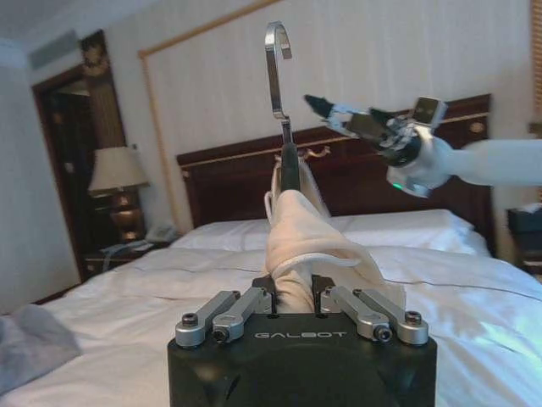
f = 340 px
The camera sees the surface at (165,82) at a depth of 2.43 m.
The camera sees the surface at (93,114) at a depth of 2.83 m.
The camera sees the surface at (458,210) at a depth of 1.67 m.
The camera sees the surface at (33,26) at a depth of 2.87 m.
The camera sees the surface at (478,233) at a depth of 1.64 m.
